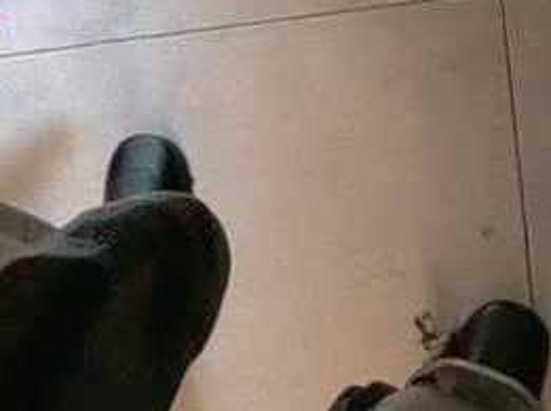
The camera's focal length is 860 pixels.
Seen from the camera, point (x=74, y=266) lies at a depth of 8.1 centimeters.
The depth of point (x=545, y=268) is 59.4 centimeters.
Between point (x=24, y=315) and point (x=167, y=142), the object deeper in the scene is point (x=167, y=142).
The picture puts point (x=70, y=336) at a depth of 7.5 centimeters.
Straight-line distance, point (x=70, y=336) to point (x=446, y=173): 56.1 centimeters.
The camera depth at point (x=79, y=409) is 7.3 centimeters.
